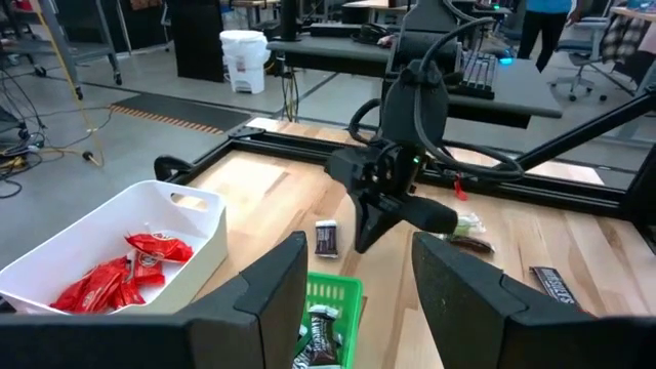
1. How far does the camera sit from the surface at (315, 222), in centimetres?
The camera is 50.5cm from the surface at (315, 222).
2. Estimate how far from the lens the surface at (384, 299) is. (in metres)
0.386m, roughly.
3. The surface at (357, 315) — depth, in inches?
About 11.9in.
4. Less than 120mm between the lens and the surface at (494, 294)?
yep
